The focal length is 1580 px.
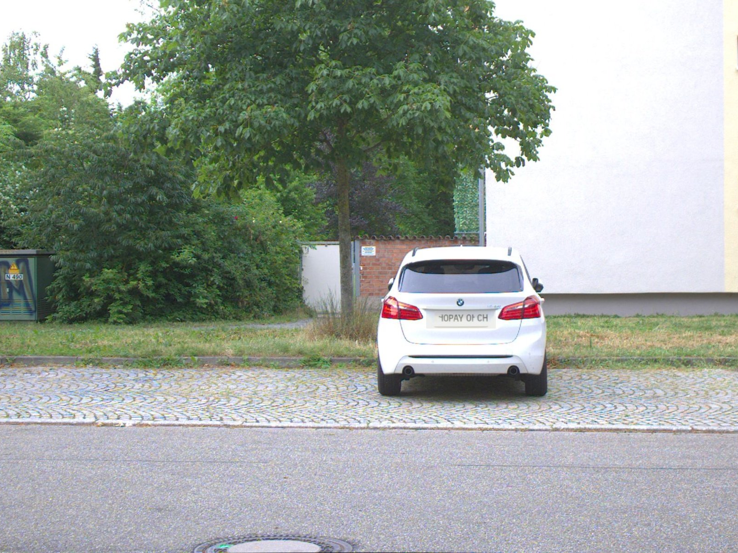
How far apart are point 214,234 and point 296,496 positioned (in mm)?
20932

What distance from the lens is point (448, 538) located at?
786 centimetres

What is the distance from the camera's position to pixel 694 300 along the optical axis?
104 ft

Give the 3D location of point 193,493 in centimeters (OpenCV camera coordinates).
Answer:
(-103, 128, 933)

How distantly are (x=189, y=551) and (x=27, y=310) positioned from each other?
23.5 m

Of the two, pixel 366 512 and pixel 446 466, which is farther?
pixel 446 466

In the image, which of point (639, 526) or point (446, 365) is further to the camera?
point (446, 365)

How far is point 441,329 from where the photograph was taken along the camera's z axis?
16.2m

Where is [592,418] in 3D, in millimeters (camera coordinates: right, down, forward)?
(2091, 1324, 14827)

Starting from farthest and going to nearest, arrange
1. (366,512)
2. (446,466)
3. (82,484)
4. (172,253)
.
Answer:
(172,253) → (446,466) → (82,484) → (366,512)

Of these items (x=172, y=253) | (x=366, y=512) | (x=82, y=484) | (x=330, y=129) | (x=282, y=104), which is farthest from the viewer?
(x=172, y=253)

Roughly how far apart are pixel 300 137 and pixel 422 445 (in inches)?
343

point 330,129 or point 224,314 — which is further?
point 224,314

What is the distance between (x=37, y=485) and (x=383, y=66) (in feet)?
39.6

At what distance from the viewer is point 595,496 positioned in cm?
929

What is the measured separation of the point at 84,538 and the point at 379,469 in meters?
3.05

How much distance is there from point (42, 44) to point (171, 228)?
113ft

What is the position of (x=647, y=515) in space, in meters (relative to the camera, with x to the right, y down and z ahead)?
(1.51, 1.29, 8.57)

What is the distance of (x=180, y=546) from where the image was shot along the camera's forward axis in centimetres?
762

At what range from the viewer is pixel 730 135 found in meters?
31.3

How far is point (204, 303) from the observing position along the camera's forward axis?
1174 inches

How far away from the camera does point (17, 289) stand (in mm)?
30257

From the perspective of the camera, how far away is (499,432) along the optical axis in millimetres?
13811
